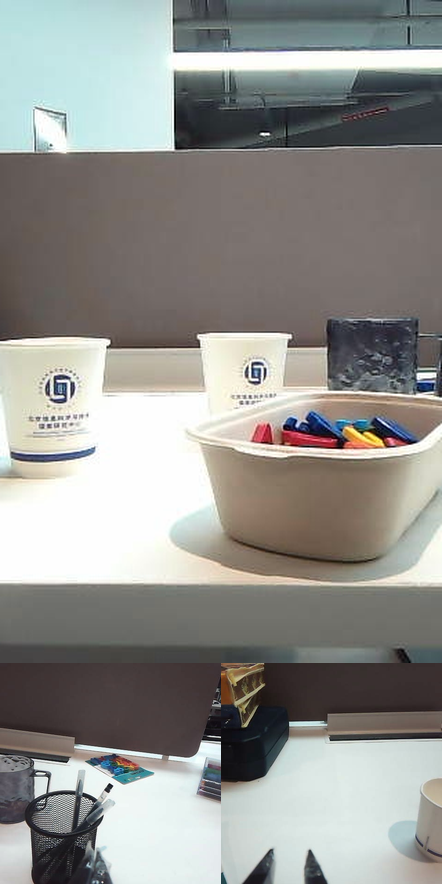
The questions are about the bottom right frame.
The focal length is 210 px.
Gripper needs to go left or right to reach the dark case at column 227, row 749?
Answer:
Left
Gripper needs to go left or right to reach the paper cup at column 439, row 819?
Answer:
Right
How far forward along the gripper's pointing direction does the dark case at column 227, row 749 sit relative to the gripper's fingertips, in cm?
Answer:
30.4 cm
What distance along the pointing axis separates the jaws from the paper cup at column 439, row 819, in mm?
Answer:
116 mm
